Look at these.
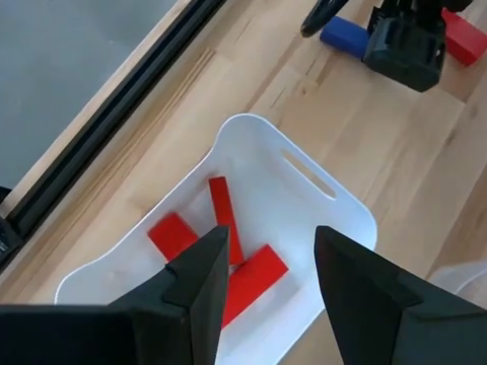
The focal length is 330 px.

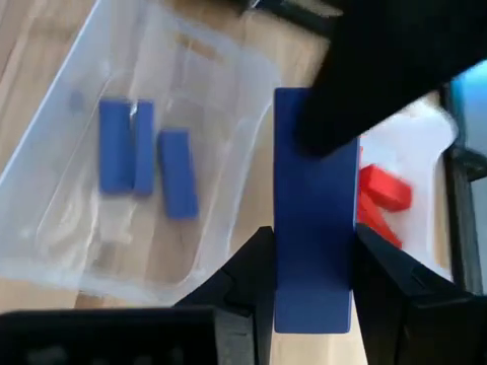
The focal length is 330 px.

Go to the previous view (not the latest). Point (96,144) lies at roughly 12.5 inches from the camera.
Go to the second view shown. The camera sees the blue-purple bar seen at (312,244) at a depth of 3.7 inches.
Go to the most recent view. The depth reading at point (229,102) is 13.4 inches.
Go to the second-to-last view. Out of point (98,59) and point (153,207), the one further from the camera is point (98,59).
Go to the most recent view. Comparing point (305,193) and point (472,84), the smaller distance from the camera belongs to point (305,193).
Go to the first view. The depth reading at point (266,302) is 11.4 inches.
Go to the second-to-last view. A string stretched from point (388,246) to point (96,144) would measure 11.5 inches.
